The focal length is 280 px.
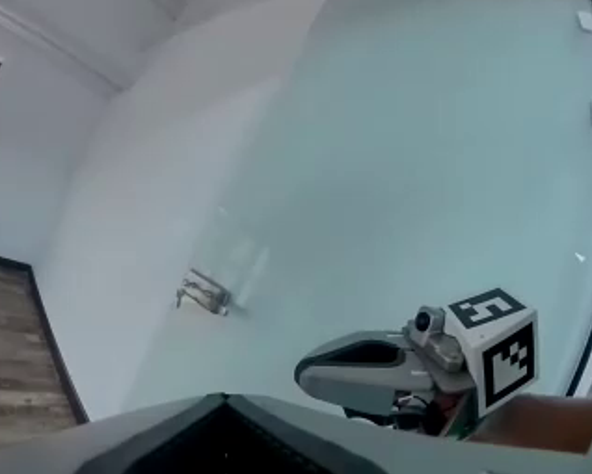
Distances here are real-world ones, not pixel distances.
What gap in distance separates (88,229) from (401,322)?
5.706ft

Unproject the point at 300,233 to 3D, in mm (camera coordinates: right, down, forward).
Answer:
(12, -10, 704)

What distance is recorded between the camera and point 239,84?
116.1 cm

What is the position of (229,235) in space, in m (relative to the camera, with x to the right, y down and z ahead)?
(-0.192, -0.007, 0.808)

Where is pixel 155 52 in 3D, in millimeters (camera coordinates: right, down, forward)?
(-1138, -1658, 2031)

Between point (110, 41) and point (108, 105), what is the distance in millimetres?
612

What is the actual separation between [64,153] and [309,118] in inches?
95.91

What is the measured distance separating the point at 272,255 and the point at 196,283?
23.3 cm

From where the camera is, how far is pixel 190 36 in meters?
1.755

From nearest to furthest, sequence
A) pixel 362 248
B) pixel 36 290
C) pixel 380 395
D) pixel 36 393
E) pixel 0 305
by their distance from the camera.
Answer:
pixel 380 395, pixel 362 248, pixel 36 393, pixel 0 305, pixel 36 290

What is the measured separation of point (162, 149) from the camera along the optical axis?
1.269m

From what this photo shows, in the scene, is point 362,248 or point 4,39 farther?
point 4,39

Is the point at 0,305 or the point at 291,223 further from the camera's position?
the point at 0,305

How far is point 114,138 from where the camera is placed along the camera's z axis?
173.2 cm

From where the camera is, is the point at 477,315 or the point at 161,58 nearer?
the point at 477,315

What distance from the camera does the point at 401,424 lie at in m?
0.206

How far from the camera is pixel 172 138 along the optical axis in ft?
4.154

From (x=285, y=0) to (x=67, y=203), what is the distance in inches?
85.56

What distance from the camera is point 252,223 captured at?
0.782 meters

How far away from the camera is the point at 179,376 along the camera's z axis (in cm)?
69.9

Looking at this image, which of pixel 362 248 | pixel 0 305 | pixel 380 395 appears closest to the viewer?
pixel 380 395

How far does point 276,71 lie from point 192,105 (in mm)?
499

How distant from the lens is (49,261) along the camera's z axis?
5.502 feet
